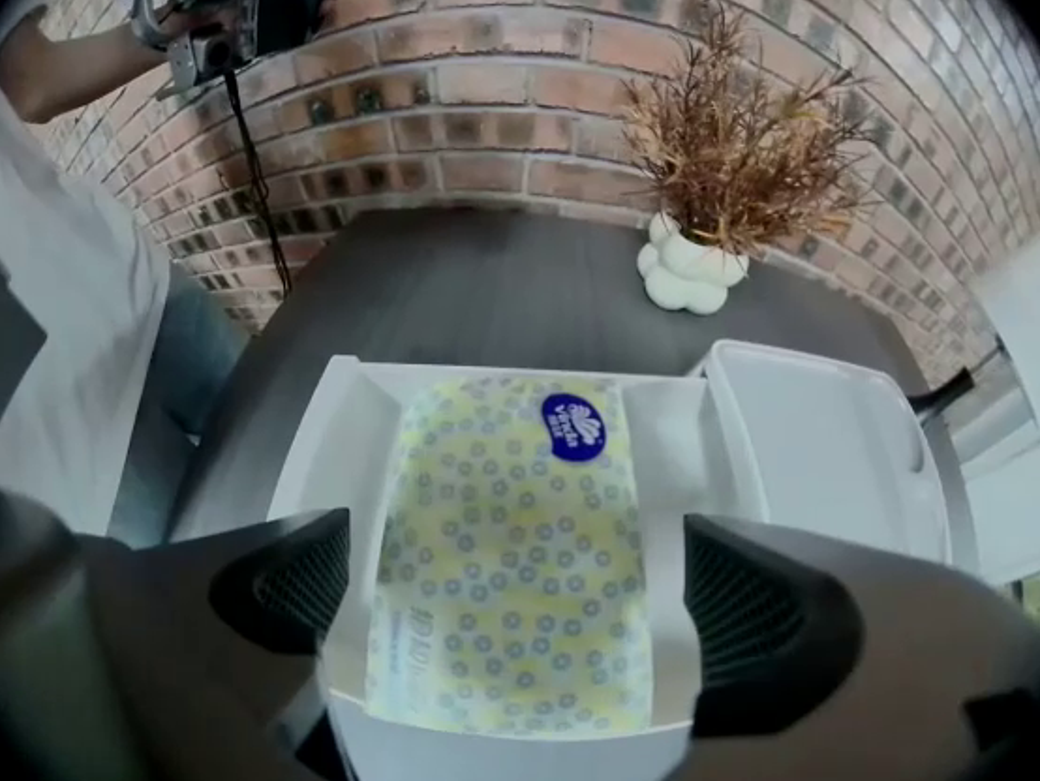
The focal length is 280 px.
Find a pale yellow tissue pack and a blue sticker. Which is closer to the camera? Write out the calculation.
Pale yellow tissue pack: pixel (509, 601), depth ~ 7.1 cm
Blue sticker: pixel (575, 425), depth ~ 10.2 cm
Comparison: 7.1 < 10.2
Closer to the camera: pale yellow tissue pack
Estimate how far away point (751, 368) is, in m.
0.14
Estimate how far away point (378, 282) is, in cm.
29.2
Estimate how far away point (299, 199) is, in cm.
37.3
